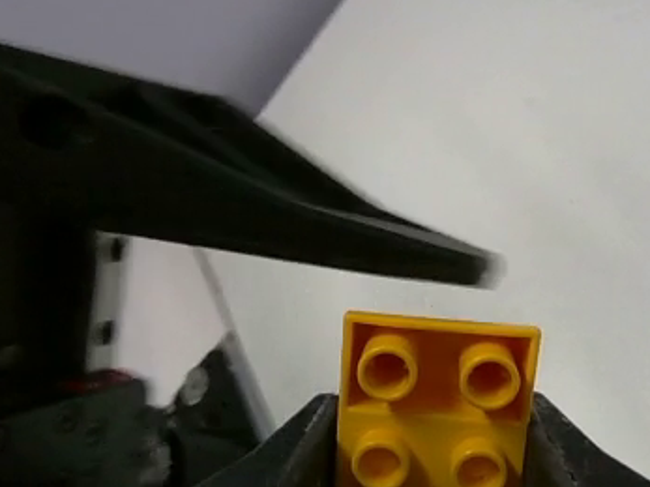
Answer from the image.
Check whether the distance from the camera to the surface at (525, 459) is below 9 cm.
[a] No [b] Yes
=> [a] No
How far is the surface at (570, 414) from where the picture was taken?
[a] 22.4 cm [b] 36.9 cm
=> [b] 36.9 cm
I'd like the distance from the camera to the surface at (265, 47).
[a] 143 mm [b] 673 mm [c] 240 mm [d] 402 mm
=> [b] 673 mm
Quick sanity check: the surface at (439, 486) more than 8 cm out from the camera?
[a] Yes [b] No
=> [a] Yes
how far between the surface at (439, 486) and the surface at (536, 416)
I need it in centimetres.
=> 2.0 cm
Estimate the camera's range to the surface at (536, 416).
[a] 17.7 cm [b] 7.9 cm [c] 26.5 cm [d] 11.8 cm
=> [d] 11.8 cm
